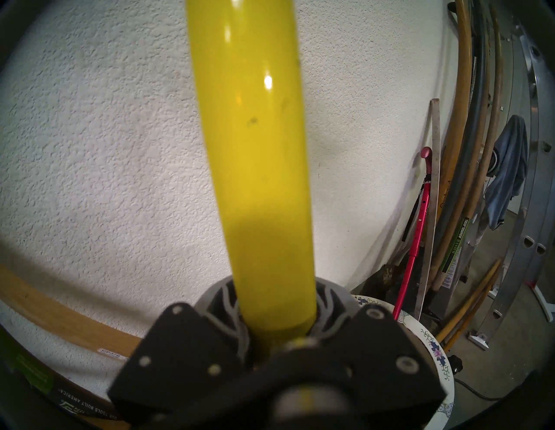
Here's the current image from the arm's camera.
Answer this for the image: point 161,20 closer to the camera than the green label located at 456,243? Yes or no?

Yes.

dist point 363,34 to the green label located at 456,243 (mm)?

720 millimeters.

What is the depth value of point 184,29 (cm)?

13 centimeters.

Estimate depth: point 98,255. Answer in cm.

17 centimeters.

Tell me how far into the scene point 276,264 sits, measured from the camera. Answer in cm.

7 centimeters.

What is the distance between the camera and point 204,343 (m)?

0.06 meters.

